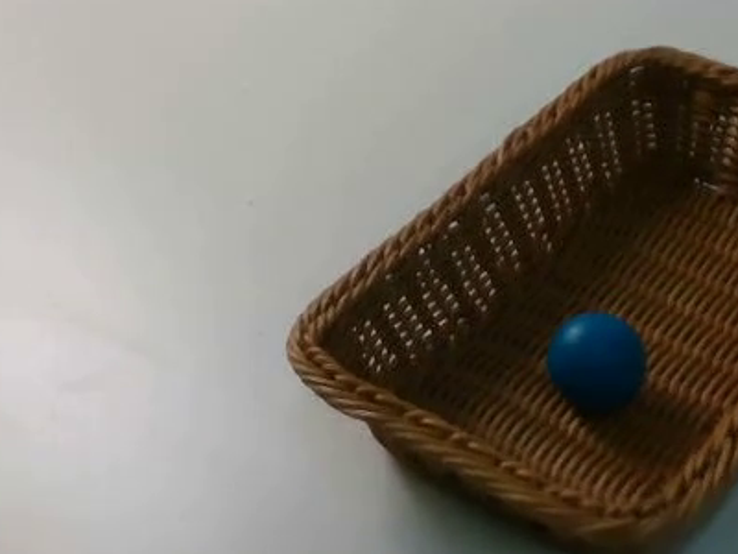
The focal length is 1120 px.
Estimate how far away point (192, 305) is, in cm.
55.6
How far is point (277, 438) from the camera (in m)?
0.502
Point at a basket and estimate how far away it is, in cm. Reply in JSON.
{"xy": [478, 458], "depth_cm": 42.3}
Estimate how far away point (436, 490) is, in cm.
48.4
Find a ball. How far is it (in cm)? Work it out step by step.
Pixel: (596, 361)
Endpoints: (562, 326), (635, 399)
Span in pixels = sqrt((635 - 562)**2 + (399 - 326)**2) = 103 px
True span ~ 4.5 cm
Depth = focal length * true span / span in pixels = 1120 * 4.5 / 103 = 48.9 cm
